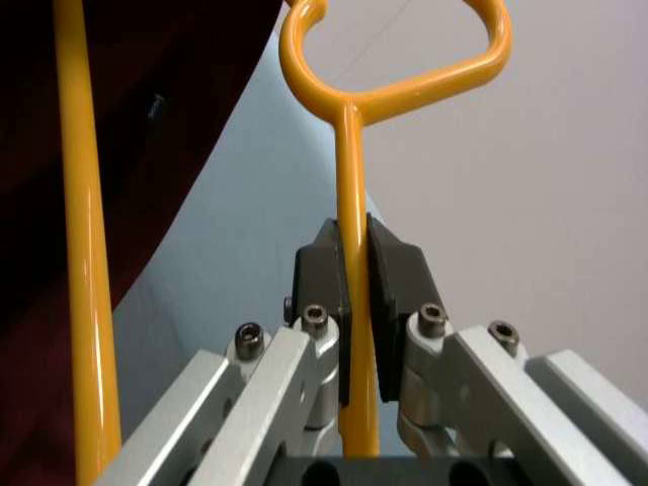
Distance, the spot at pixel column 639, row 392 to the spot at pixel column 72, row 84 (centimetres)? 83.8 centimetres
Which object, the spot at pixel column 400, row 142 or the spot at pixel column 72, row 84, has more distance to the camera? the spot at pixel column 400, row 142
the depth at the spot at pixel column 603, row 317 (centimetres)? 58.9 centimetres
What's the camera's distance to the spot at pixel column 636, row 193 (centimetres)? 57.7 centimetres
